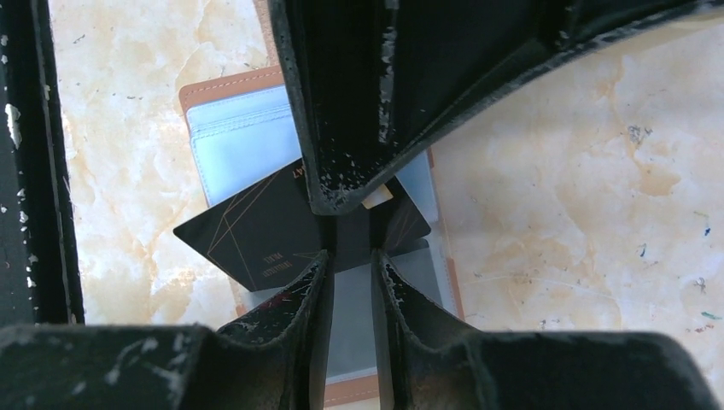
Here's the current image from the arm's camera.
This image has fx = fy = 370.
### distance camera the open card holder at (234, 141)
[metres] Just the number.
0.163

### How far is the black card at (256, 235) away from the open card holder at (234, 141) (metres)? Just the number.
0.045

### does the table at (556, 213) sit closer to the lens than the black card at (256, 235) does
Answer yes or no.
no

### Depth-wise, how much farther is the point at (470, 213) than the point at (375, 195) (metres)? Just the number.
0.033

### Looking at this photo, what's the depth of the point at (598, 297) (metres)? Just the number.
0.183

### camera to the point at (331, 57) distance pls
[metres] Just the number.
0.084

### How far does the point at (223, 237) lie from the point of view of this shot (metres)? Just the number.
0.151

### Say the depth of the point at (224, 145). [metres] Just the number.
0.163

